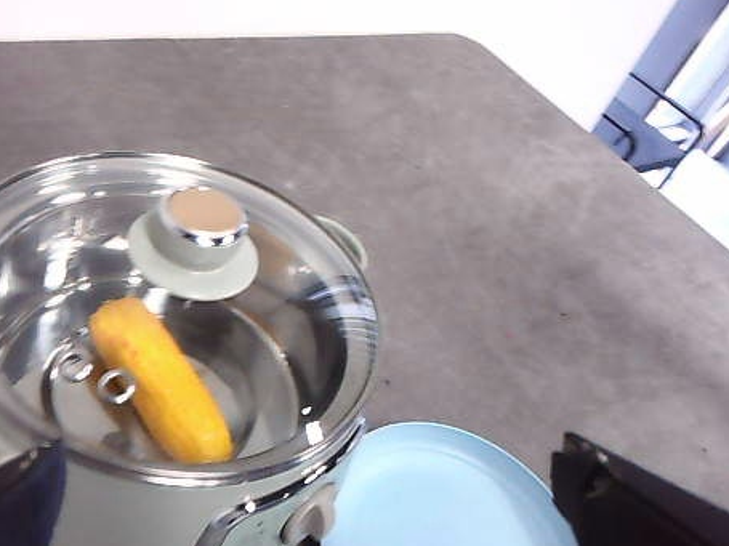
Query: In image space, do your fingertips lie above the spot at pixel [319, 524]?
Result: Yes.
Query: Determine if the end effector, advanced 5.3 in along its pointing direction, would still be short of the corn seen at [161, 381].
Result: Yes.
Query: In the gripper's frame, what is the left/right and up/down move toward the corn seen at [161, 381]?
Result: Go 9 cm to the left and 11 cm down.
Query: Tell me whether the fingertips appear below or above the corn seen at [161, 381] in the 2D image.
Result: The fingertips appear below the corn seen at [161, 381] in the 2D image.
